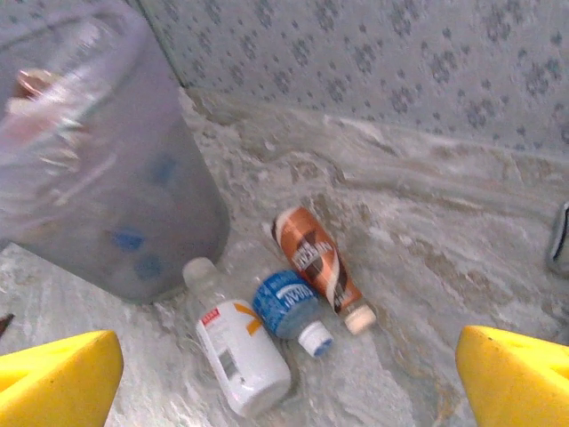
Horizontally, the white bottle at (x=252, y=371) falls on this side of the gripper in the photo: left
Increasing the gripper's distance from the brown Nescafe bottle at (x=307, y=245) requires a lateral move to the left.
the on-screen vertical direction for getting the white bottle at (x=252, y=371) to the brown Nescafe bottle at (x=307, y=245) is up
